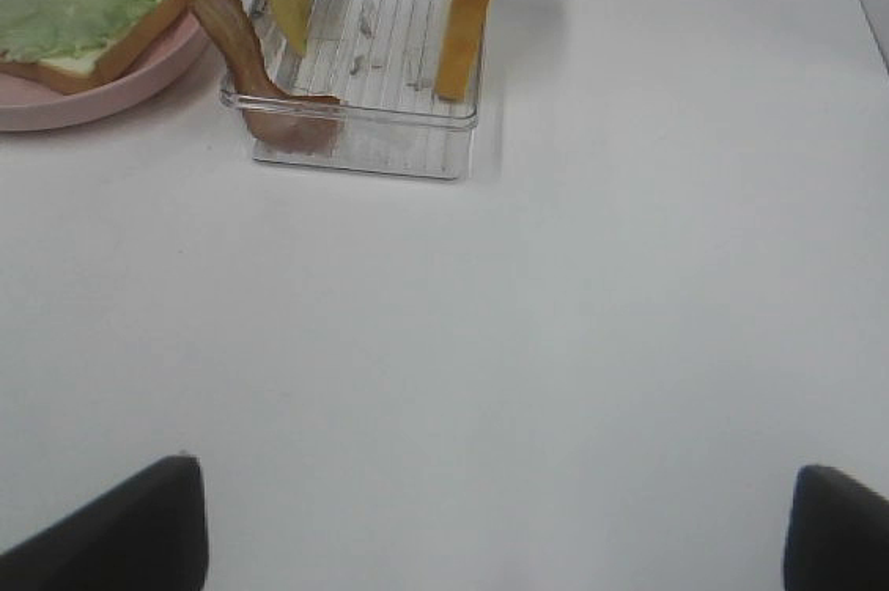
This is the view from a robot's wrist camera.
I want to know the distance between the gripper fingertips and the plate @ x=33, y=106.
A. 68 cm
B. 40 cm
B.
